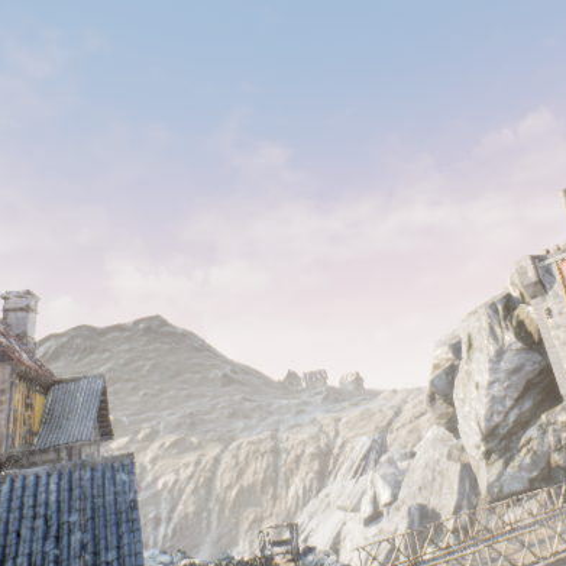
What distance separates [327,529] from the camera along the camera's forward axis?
5086 cm

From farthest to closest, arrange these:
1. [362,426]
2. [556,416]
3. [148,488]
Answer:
[362,426], [148,488], [556,416]

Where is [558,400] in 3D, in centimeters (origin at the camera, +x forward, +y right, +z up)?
(3338, 1964, -814)

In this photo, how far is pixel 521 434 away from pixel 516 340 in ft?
21.9

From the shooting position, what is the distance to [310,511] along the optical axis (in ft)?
192

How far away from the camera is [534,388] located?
1351 inches

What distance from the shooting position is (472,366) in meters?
39.3

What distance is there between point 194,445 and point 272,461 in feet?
58.2

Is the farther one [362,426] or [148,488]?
[362,426]

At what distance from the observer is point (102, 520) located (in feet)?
28.7

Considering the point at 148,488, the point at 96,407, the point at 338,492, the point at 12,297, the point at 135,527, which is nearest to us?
the point at 135,527

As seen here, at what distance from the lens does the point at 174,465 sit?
249ft

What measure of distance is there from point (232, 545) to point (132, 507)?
55.0 metres

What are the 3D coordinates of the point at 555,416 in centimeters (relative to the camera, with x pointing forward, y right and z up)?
(3279, 1902, -906)

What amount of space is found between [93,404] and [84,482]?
14.6m

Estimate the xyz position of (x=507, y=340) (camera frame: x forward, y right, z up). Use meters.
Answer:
(35.53, 17.25, -4.24)

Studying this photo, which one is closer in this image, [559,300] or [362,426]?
[559,300]

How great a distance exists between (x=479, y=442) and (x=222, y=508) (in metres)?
39.0

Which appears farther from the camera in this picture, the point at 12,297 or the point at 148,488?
the point at 148,488

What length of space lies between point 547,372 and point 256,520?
41.5 meters

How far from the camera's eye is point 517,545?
21337mm

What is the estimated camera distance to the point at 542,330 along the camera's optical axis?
3195cm

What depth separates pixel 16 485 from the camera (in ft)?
29.4
